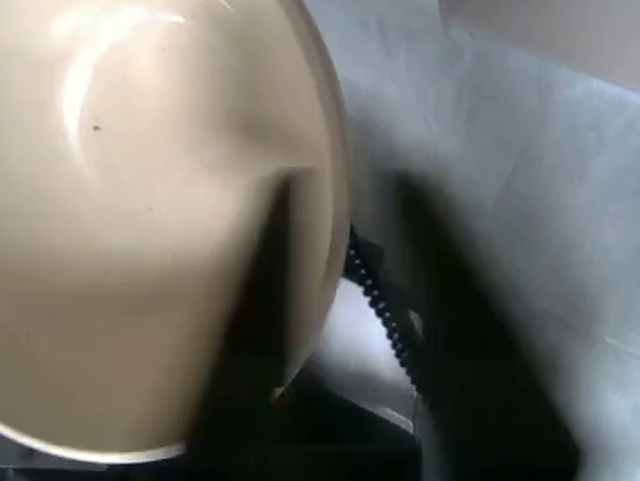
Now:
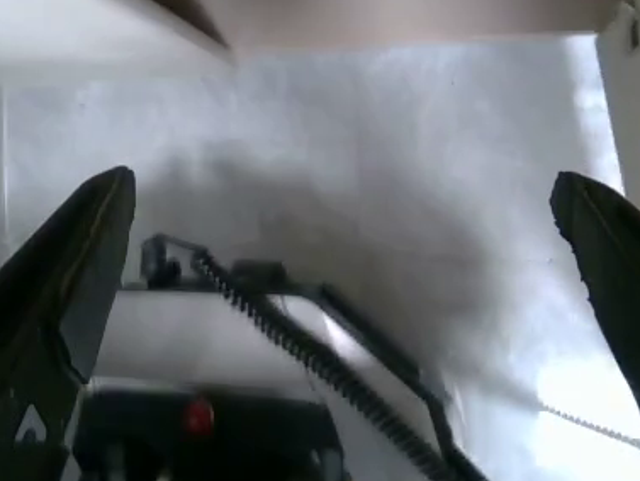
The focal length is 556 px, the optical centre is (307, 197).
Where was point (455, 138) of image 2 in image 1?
[623, 202]
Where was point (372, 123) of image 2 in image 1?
[542, 148]
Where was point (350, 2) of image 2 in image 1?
[612, 22]
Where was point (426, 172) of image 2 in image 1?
[575, 223]
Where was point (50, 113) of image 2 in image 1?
out of view
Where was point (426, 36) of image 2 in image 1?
out of view
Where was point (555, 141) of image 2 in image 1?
out of view
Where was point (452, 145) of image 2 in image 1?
[616, 207]
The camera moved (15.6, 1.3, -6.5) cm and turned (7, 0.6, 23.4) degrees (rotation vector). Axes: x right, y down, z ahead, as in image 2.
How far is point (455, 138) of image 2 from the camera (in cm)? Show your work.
Match in image 1: (623, 202)
Lens distortion: small
Corrected for the turn = (623, 202) rotated by (-7, -0.6, -23.4) degrees = (604, 144)
Disparity in x = 604 - 455 = 149 px
Pixels from centre = 604 - 307 = 297 px
Depth = (focal length · move right - pixels from centre · move ahead) / disparity = (556 · 15.6 - 297 · (-6.5)) / 149 = (8673.6 - (-1930.5)) / 149 = 10604.1 / 149 = 71.2 cm
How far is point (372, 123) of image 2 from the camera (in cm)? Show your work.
Match in image 1: (542, 148)
Lens distortion: small
Corrected for the turn = (542, 148) rotated by (-7, -0.6, -23.4) degrees = (508, 128)
Disparity in x = 508 - 372 = 136 px
Pixels from centre = 508 - 307 = 201 px
Depth = (focal length · move right - pixels from centre · move ahead) / disparity = (556 · 15.6 - 201 · (-6.5)) / 136 = (8673.6 - (-1306.5)) / 136 = 9980.1 / 136 = 73.4 cm
